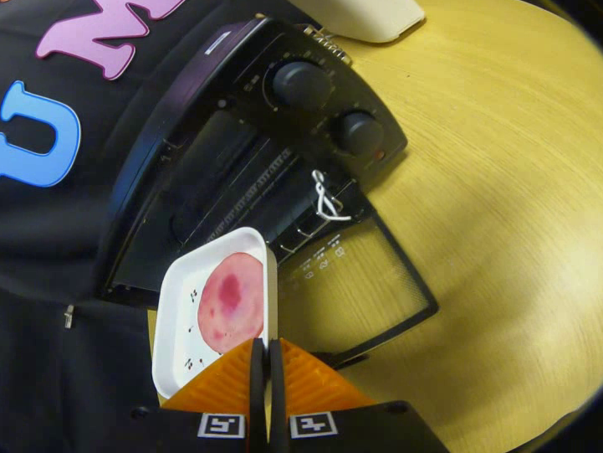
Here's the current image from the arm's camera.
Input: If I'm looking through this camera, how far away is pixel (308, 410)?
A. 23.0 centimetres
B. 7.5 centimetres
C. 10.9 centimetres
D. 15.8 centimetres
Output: B. 7.5 centimetres
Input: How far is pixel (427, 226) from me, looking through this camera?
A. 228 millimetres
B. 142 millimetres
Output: A. 228 millimetres
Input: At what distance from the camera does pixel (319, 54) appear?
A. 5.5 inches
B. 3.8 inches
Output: A. 5.5 inches
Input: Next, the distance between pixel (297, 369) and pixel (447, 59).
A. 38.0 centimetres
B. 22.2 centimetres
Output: A. 38.0 centimetres
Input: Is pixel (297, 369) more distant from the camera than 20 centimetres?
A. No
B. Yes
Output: A. No
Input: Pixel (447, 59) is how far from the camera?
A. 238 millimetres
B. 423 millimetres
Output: A. 238 millimetres
